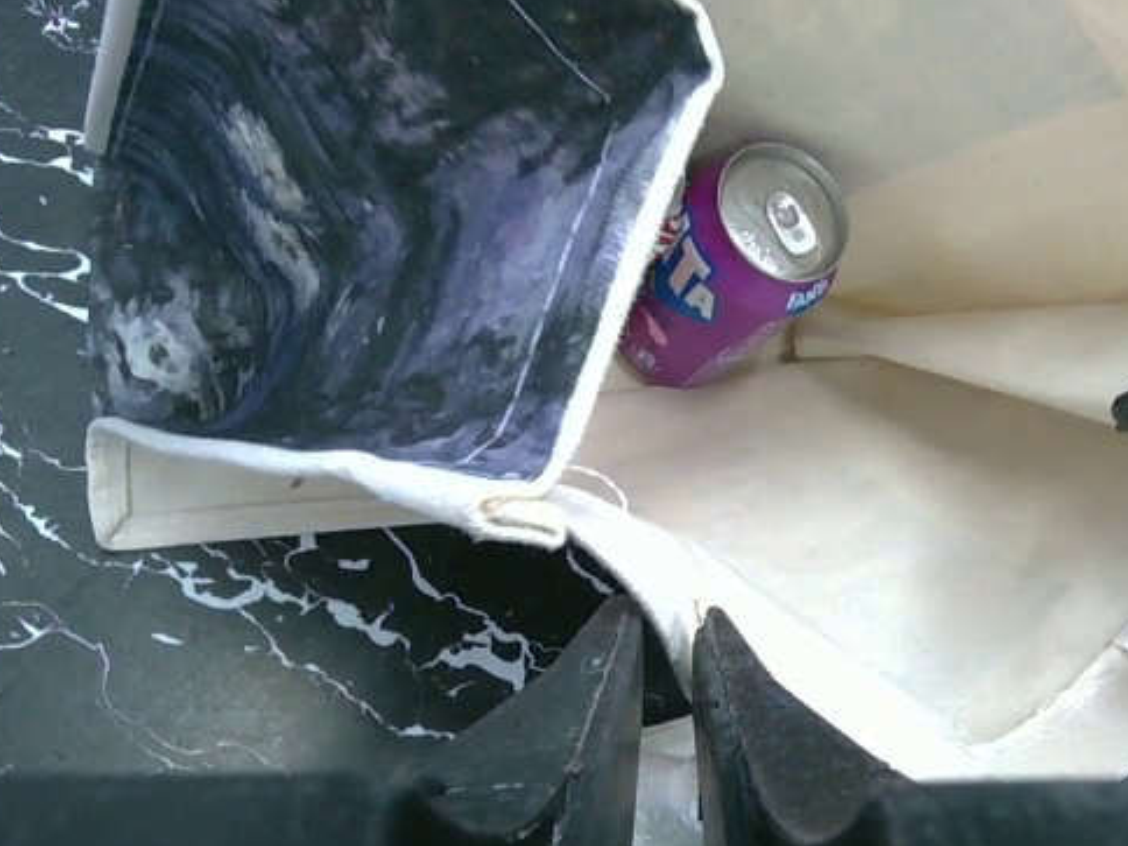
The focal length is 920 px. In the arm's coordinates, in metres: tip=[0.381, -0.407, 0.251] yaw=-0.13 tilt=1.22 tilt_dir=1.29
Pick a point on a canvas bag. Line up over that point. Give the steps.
Canvas bag: at (1103, 154)
Spot straight below the gripper: (664, 625)
Error right in the image ≈ 0.149 m
Error up in the image ≈ 0.158 m
Image right, in the arm's axes = (cos(yaw), sin(yaw)) = (cos(-0.13), sin(-0.13)) = (0.992, -0.130)
Image up, in the arm's axes = (-sin(yaw), cos(yaw)) = (0.130, 0.992)
Move = error right × image right + error up × image up = 0.149 × (0.992, -0.130) + 0.158 × (0.130, 0.992) = (0.168, 0.137) m
Target = tip + move = (0.381, -0.407) + (0.168, 0.137) = (0.549, -0.270) m
Distance to move = √(0.168² + 0.137²) = 0.217 m
Already lined up (within 0.02 m)? 0.217 ≥ 0.02, so no
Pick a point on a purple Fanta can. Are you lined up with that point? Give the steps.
Purple Fanta can: at (756, 229)
Spot straight below the gripper: (664, 625)
Error right in the image ≈ 0.079 m
Error up in the image ≈ 0.170 m
Image right, in the arm's axes = (cos(yaw), sin(yaw)) = (cos(-0.13), sin(-0.13)) = (0.992, -0.130)
Image up, in the arm's axes = (-sin(yaw), cos(yaw)) = (0.130, 0.992)
Move = error right × image right + error up × image up = 0.079 × (0.992, -0.130) + 0.170 × (0.130, 0.992) = (0.100, 0.158) m
Target = tip + move = (0.381, -0.407) + (0.100, 0.158) = (0.481, -0.249) m
Distance to move = √(0.100² + 0.158²) = 0.187 m
Lined up (within 0.02 m)? 0.187 ≥ 0.02, so no
